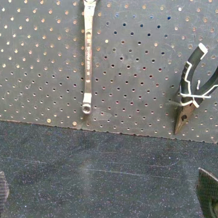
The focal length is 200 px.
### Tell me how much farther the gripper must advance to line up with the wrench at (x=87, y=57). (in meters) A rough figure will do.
0.25 meters more.

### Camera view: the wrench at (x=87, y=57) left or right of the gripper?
It's left for the wrench at (x=87, y=57).

